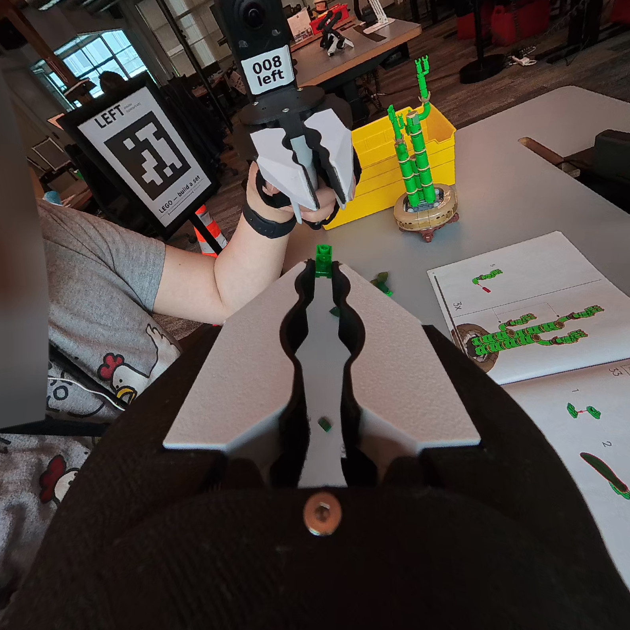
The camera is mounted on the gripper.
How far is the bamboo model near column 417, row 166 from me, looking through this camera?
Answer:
Roughly 442 millimeters from the viewpoint.
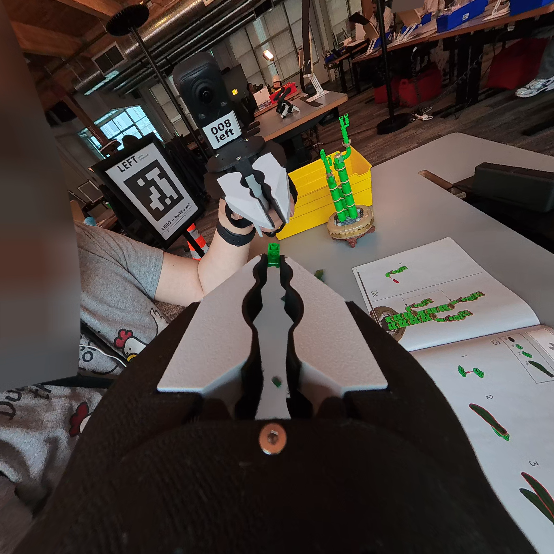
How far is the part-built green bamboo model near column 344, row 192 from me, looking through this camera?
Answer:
Roughly 462 millimeters from the viewpoint.
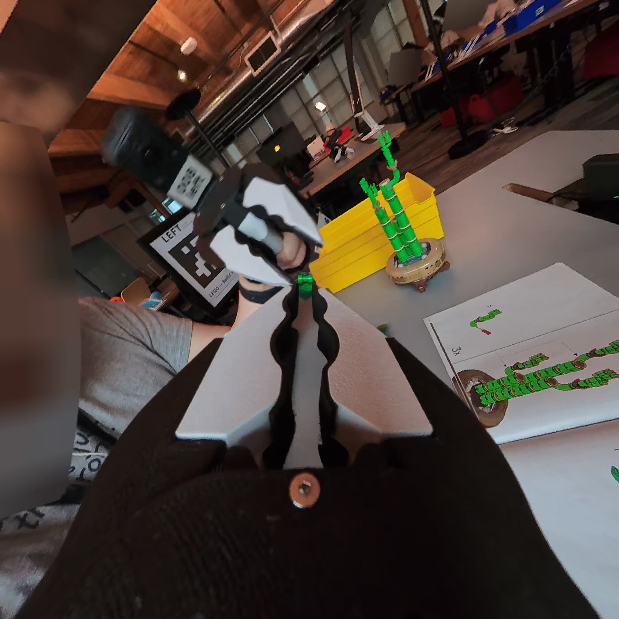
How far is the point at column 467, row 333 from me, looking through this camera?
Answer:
Roughly 337 millimeters from the viewpoint.
